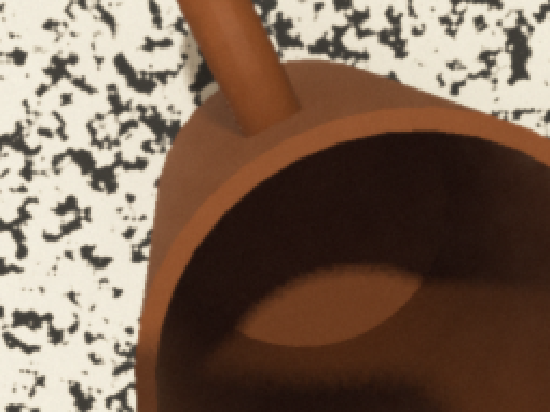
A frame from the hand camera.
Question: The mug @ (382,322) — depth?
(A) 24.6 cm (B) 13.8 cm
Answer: (A)

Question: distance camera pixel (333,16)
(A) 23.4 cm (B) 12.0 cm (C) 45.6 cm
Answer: (A)

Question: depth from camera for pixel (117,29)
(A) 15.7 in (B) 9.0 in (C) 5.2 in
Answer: (B)

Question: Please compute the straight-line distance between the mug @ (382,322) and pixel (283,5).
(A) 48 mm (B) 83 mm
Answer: (B)

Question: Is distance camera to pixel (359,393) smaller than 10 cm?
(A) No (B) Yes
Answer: (A)

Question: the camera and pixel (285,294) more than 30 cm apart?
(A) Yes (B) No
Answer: (B)

